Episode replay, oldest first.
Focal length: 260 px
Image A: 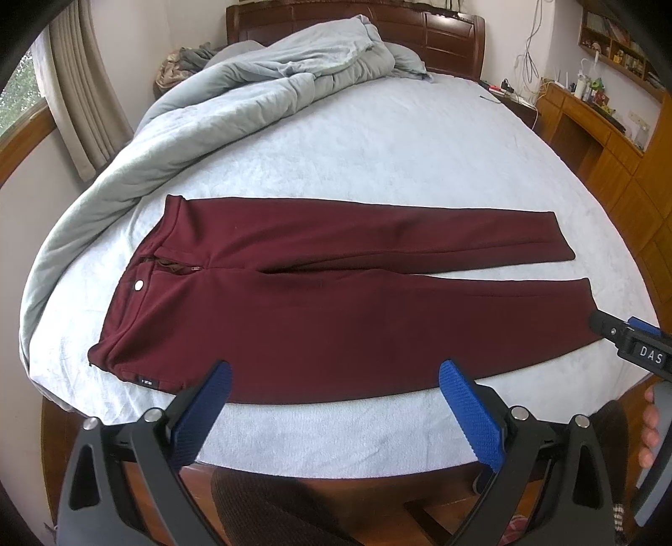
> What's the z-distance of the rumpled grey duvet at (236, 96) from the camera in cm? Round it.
70
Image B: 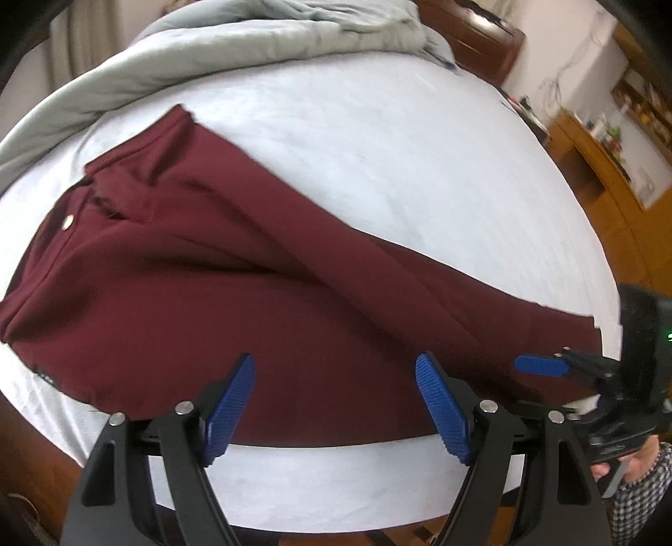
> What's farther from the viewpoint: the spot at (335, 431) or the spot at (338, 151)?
spot at (338, 151)
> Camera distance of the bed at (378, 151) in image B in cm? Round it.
38
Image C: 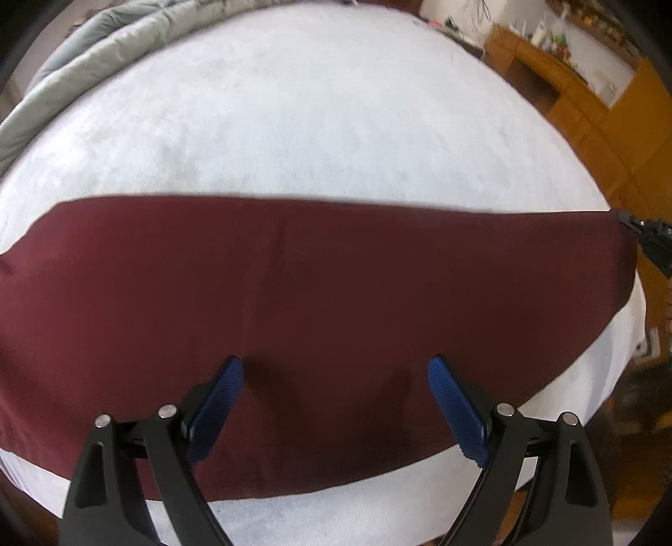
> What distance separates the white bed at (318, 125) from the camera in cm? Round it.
22
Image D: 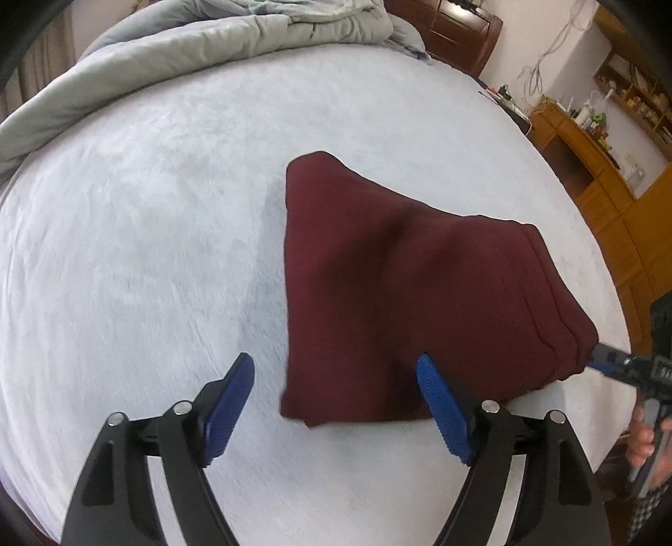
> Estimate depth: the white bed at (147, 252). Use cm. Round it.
18
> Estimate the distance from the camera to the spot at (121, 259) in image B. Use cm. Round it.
19
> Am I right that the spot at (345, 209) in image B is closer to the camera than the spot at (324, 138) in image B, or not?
yes
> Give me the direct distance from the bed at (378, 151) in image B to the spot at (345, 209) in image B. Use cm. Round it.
17
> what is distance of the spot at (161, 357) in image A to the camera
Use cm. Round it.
34
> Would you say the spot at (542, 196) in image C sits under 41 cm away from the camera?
yes
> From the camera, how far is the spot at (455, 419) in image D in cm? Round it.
8
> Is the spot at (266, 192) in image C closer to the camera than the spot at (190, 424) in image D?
no
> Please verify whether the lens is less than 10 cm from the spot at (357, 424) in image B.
no
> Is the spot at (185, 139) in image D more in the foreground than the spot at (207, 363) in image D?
no
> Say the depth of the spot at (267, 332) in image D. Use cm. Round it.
18
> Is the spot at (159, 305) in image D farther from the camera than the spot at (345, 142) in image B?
no
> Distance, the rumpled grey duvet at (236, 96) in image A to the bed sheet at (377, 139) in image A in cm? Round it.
55
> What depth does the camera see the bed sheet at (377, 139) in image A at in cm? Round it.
68
